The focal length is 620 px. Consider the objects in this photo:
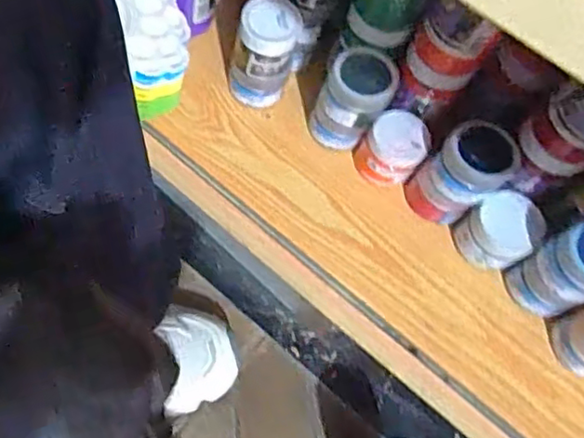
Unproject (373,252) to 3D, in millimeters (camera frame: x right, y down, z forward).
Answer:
(75, 32, 619)

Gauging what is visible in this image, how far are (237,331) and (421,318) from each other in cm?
19.1

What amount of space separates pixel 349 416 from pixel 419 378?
0.104 m

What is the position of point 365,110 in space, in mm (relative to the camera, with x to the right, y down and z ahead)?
(63, -100, 584)

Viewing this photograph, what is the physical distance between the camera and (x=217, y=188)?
619 mm

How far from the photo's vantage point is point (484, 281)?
0.623 metres

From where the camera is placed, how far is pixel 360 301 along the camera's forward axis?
0.610 metres

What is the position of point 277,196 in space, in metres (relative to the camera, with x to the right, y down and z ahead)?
(-0.017, -0.023, 0.625)

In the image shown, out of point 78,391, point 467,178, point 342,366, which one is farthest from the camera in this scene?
point 342,366

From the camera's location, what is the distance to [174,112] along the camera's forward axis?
615 mm

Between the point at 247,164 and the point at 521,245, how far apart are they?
26.2 centimetres

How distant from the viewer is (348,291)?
0.612 metres

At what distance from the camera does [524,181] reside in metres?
0.600

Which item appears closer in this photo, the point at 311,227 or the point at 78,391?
the point at 78,391

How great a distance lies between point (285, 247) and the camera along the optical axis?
0.619m

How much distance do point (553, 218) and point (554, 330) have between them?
0.105 m

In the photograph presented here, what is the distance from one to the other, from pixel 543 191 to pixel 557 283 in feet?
0.279

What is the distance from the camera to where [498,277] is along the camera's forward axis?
628mm

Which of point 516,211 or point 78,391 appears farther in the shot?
point 516,211

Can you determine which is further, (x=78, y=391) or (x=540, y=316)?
(x=540, y=316)

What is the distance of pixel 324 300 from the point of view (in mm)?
618

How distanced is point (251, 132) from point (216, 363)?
0.236 metres

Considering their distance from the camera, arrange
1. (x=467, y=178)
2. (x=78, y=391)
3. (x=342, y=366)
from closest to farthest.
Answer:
(x=78, y=391), (x=467, y=178), (x=342, y=366)
